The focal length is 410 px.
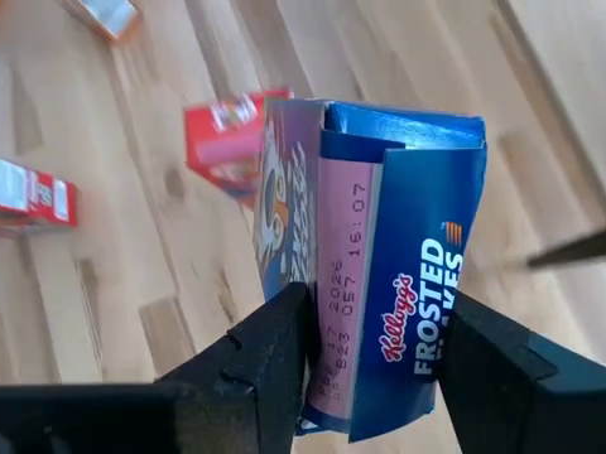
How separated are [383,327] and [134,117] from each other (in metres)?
0.405

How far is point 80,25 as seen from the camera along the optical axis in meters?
0.447

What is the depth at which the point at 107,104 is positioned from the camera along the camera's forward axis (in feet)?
1.399

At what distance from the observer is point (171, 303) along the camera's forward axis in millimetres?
382

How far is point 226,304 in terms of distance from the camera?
1.223 ft

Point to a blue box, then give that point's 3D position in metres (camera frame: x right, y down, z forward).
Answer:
(381, 252), at (0.015, 0.005, 0.078)

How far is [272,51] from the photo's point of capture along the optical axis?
15.88 inches

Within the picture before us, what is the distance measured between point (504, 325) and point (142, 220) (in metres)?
0.378

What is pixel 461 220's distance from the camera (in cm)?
8.0

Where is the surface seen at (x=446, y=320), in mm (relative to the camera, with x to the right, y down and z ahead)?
(30, 20, 84)

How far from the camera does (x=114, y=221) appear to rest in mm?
405

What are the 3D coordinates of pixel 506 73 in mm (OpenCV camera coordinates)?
(186, -140, 358)

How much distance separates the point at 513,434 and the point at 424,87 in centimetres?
35.9

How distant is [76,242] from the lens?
0.409 m

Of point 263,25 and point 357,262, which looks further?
point 263,25

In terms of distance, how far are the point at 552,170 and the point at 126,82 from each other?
41.6 centimetres

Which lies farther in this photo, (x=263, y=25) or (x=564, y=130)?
(x=263, y=25)

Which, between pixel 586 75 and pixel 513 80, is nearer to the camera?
pixel 586 75
